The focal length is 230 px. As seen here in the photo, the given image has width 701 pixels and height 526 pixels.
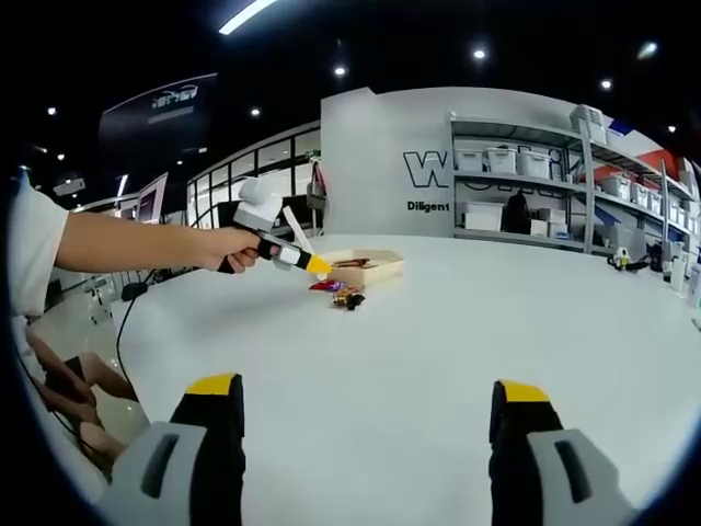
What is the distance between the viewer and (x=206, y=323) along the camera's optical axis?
290 millimetres

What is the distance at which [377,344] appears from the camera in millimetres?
246

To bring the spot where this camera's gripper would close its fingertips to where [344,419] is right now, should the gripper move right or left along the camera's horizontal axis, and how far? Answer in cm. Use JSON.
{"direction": "left", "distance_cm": 2.5}

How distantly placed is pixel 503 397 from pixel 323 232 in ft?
9.816

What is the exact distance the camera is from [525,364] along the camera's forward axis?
7.07 inches

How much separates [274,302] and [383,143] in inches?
107.12

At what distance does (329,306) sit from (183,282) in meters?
0.485

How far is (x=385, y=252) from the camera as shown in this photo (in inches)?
22.40

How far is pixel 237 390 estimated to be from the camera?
0.088 meters

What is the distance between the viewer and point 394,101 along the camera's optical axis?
7.413 feet

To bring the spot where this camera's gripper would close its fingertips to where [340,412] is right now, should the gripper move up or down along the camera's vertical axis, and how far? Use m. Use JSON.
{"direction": "down", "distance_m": 0.048}

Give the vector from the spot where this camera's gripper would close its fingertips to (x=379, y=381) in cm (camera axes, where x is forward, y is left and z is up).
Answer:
(6.0, -0.3, -3.6)

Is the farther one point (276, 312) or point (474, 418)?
point (276, 312)

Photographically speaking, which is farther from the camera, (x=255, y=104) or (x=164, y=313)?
(x=255, y=104)

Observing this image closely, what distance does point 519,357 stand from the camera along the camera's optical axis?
0.192 meters

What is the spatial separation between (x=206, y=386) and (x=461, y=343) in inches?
9.41

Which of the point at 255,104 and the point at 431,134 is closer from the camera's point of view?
the point at 431,134

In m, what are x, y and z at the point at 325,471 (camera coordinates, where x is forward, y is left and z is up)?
(0.103, 0.023, -0.119)

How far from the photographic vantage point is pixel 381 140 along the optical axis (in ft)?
8.111

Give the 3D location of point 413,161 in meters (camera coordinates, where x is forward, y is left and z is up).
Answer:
(2.439, -0.596, 1.361)

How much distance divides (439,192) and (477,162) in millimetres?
708

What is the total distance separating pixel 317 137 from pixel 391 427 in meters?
3.958

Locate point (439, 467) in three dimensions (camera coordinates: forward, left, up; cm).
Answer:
(10.0, -4.7, -11.7)

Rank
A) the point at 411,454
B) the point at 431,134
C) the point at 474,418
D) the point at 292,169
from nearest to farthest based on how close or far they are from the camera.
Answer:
the point at 411,454 → the point at 474,418 → the point at 431,134 → the point at 292,169

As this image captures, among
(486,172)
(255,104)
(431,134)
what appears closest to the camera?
(486,172)

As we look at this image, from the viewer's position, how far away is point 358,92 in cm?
229.9

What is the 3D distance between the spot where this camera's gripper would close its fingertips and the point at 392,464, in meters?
0.064
